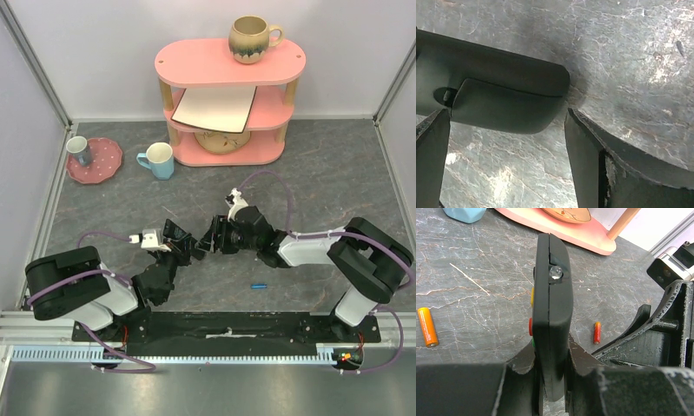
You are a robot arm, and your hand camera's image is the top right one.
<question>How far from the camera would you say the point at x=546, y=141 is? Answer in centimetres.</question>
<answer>20.2 cm</answer>
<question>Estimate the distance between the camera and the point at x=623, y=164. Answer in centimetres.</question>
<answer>8.7 cm</answer>
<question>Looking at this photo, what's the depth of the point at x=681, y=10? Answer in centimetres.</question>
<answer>14.2 cm</answer>
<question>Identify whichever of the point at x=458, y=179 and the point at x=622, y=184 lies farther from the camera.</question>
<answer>The point at x=458, y=179</answer>
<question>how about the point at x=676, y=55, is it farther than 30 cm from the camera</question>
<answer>No</answer>
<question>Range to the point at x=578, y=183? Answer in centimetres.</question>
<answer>12.7 cm</answer>
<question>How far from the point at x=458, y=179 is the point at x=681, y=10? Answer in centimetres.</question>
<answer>22.0 cm</answer>
